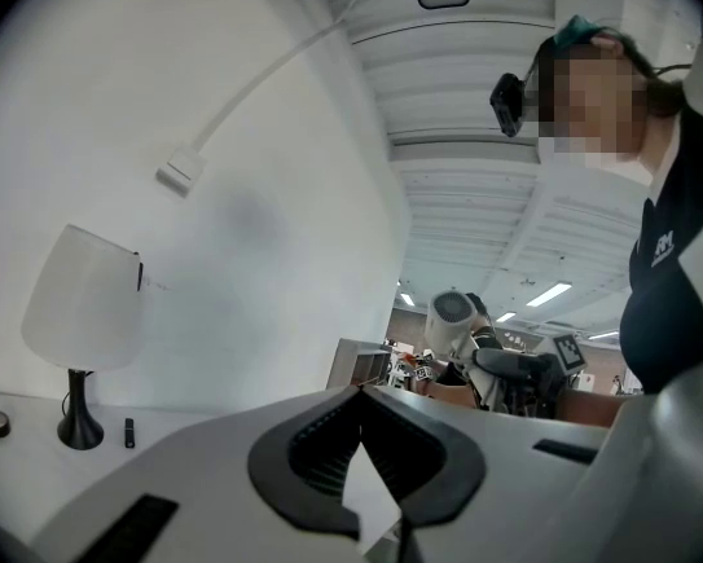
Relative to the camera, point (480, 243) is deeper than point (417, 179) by 22.8 inches.
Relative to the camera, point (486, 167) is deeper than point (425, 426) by 42.3 inches.
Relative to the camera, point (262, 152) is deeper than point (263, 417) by 18.4 inches.
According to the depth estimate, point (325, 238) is 35.2 inches from the camera.
